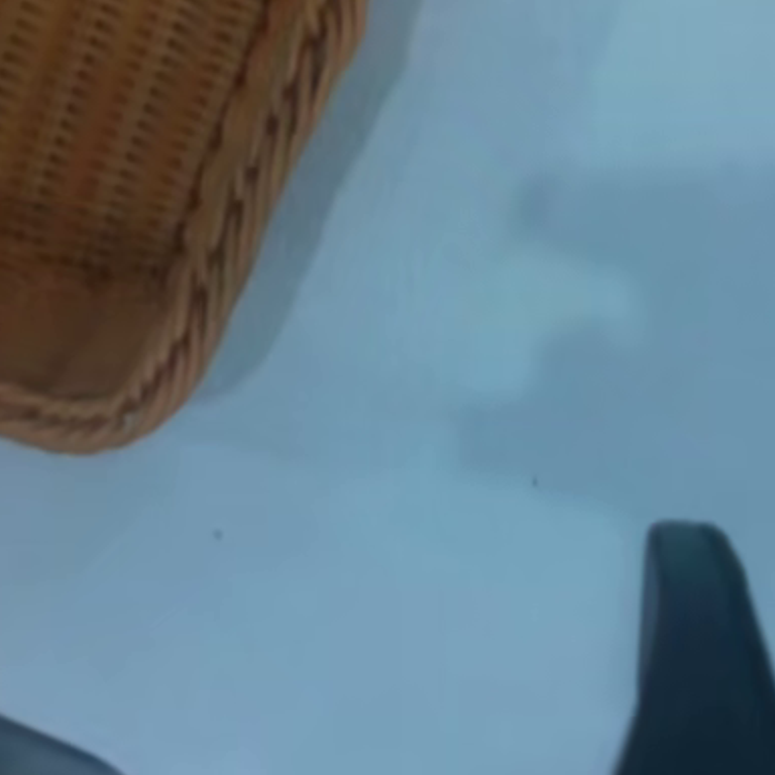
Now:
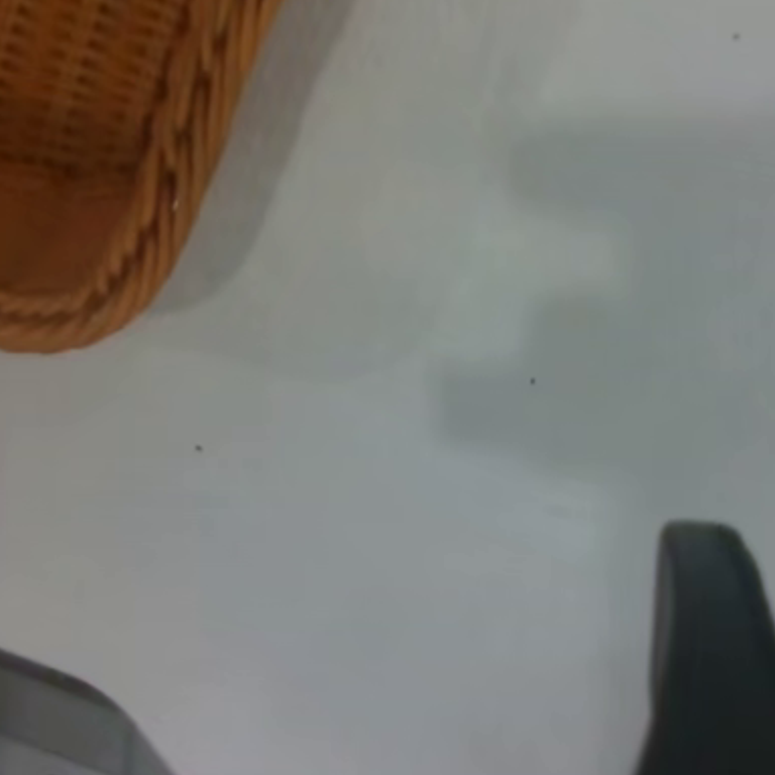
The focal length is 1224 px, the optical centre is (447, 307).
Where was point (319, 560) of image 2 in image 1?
[327, 647]
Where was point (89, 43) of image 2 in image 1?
[127, 156]
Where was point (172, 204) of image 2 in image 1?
[203, 320]
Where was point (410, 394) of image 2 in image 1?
[418, 489]
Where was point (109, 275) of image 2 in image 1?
[143, 383]
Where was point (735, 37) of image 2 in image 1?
[731, 160]
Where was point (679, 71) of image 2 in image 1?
[678, 191]
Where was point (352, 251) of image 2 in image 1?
[366, 351]
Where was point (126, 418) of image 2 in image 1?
[147, 506]
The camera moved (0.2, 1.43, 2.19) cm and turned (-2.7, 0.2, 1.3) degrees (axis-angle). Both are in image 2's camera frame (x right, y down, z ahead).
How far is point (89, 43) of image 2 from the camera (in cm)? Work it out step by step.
Match in image 1: (127, 156)
Lens distortion: small
Without the rotation = (127, 156) rotated by (2.7, -0.2, -1.3) degrees = (116, 104)
Shift in y = 104 - 43 = 61 px
Pixels from centre = 104 - 307 = -203 px
Depth = (focal length * move down - pixels from centre * move ahead) / shift = (1224 * 1.43 - (-203) * 2.19) / 61 = (1750.32 - (-444.57)) / 61 = 2194.89 / 61 = 36.0 cm
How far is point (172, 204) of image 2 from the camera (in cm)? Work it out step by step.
Match in image 1: (203, 320)
Lens distortion: small
Without the rotation = (203, 320) rotated by (2.7, -0.2, -1.3) degrees = (198, 268)
Shift in y = 268 - 204 = 64 px
Pixels from centre = 268 - 307 = -39 px
Depth = (focal length * move down - pixels from centre * move ahead) / shift = (1224 * 1.43 - (-39) * 2.19) / 64 = (1750.32 - (-85.41)) / 64 = 1835.73 / 64 = 28.7 cm
